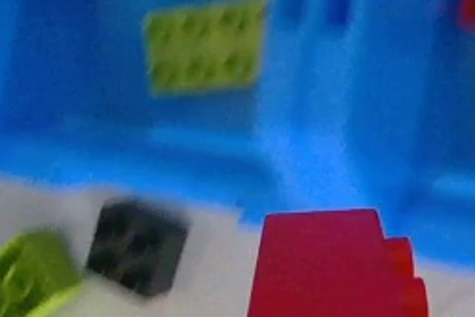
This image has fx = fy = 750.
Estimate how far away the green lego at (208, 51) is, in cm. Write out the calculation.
Real span ≈ 3.2 cm
Edges: (204, 5), (213, 90)
Span in pixels = √((213 - 204)² + (90 - 5)²) = 85 px
Distance from the camera = focal length × real span / span in pixels = 750 × 3.2 / 85 = 28.2 cm
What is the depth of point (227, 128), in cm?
29.3
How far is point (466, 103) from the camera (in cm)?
26.4
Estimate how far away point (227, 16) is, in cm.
27.7
